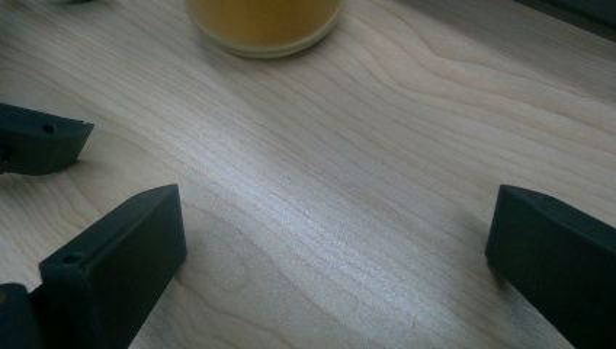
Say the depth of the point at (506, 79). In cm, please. 12.6 centimetres
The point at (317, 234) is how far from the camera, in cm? 9.7 centimetres
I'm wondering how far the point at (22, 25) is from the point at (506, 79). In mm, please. 212 millimetres
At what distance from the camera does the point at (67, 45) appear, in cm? 13.7 centimetres
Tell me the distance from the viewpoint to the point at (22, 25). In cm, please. 14.3 centimetres
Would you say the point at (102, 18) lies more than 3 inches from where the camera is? yes
